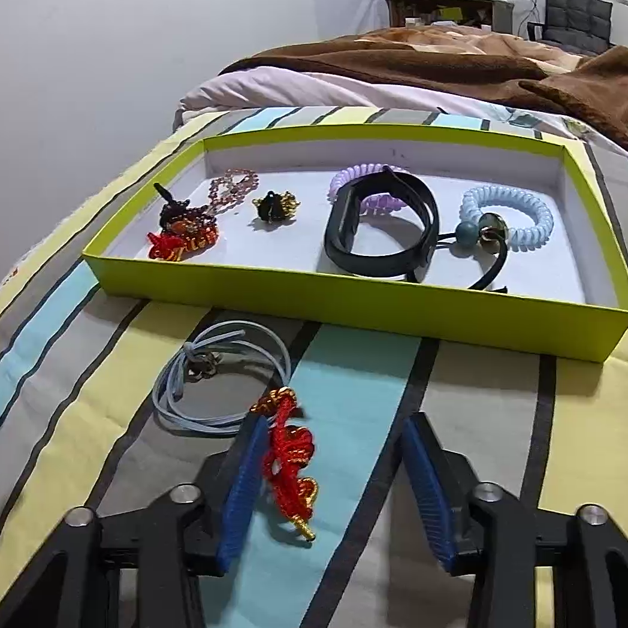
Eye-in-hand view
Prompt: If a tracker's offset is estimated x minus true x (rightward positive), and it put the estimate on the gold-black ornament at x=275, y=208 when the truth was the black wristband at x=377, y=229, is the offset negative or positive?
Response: Negative.

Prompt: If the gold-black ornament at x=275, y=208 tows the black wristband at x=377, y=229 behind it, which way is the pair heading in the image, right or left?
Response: Left.

